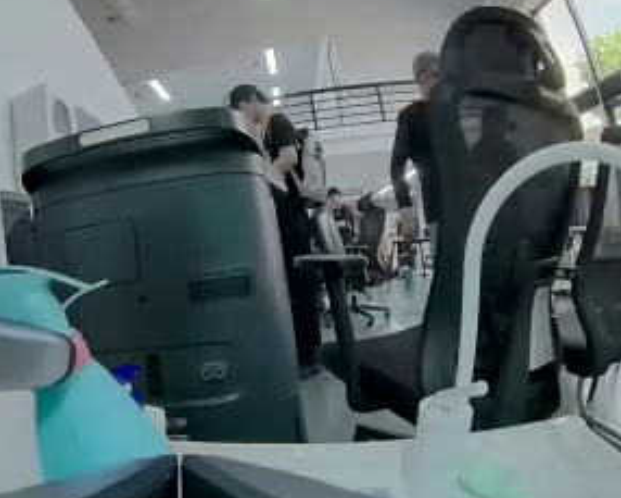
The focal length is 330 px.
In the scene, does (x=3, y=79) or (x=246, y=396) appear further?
(x=3, y=79)

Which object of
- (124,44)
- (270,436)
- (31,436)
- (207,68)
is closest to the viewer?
(31,436)

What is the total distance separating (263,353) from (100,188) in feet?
1.43

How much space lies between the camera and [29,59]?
1165mm

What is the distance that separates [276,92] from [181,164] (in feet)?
18.92

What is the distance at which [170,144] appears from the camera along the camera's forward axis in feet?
1.70

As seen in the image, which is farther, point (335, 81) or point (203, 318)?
point (335, 81)

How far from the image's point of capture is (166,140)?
0.51 meters

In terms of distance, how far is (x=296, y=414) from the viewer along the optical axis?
0.66 meters

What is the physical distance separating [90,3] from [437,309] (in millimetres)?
5196

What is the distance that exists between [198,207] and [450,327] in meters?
0.51

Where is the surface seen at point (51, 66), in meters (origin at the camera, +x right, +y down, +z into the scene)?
(-1.364, -1.124, 1.366)

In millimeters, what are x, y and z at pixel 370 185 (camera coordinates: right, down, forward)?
(1040, -1074, 5926)

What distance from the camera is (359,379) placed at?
75.8 centimetres

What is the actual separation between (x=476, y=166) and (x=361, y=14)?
5849 mm

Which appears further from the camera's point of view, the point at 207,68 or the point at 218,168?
the point at 207,68

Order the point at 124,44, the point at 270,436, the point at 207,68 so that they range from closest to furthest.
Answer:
the point at 270,436, the point at 124,44, the point at 207,68

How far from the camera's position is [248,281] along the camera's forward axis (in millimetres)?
587

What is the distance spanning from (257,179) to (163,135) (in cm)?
19.5

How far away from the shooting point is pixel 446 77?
0.53m

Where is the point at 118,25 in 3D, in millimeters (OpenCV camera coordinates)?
(-2475, -3399, 3777)

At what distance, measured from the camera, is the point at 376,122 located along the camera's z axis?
18.427ft

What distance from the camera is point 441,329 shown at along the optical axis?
2.034 feet
